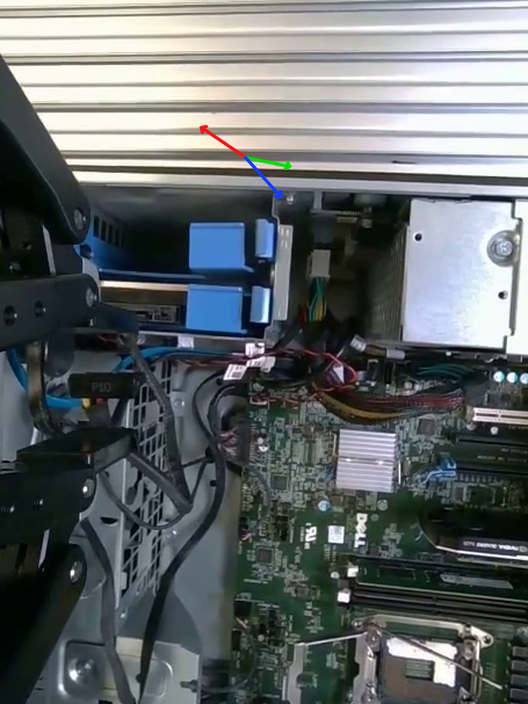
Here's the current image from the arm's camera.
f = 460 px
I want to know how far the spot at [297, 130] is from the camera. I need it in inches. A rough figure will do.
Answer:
Approximately 14 in.
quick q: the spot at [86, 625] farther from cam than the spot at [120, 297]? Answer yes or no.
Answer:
Yes.
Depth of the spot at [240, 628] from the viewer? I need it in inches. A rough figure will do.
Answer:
Approximately 14 in.
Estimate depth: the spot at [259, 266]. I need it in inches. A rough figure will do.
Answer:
Approximately 9 in.
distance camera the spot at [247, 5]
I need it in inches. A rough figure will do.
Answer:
Approximately 14 in.
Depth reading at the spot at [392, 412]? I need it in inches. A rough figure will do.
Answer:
Approximately 11 in.
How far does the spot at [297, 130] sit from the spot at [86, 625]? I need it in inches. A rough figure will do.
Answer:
Approximately 15 in.
